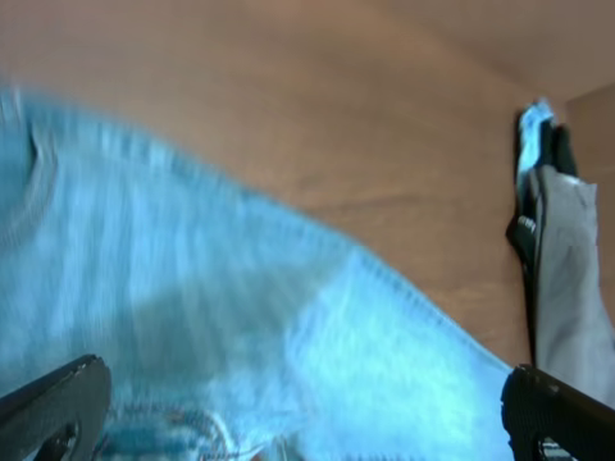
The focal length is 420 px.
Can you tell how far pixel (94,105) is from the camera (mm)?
Its depth is about 280 mm.
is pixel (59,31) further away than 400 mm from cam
No
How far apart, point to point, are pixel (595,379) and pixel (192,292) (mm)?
They're about 719 mm apart.
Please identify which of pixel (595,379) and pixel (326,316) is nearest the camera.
Pixel (326,316) is nearer the lens.
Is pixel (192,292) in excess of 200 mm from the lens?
Yes
